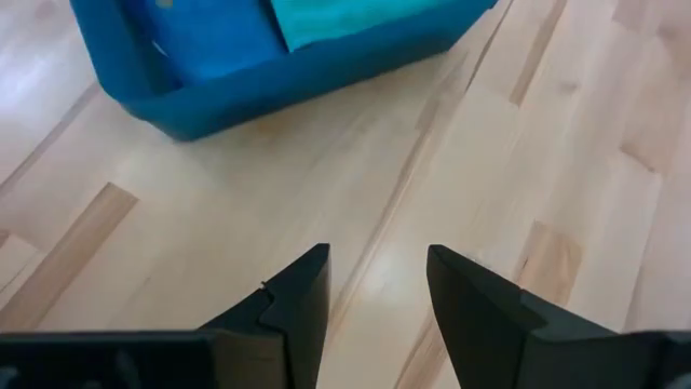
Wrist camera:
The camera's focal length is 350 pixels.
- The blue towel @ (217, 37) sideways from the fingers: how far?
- left 10.4cm
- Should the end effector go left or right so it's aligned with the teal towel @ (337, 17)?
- left
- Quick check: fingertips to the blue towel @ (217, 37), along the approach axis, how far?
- 17.6cm
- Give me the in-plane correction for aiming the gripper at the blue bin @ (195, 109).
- left 9.5cm, then up 3.6cm
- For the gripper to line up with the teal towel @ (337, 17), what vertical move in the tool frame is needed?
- up 8.7cm
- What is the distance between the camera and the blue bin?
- 19.2cm
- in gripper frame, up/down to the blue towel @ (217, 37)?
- up 7.9cm
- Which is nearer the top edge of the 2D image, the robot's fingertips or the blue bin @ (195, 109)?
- the blue bin @ (195, 109)
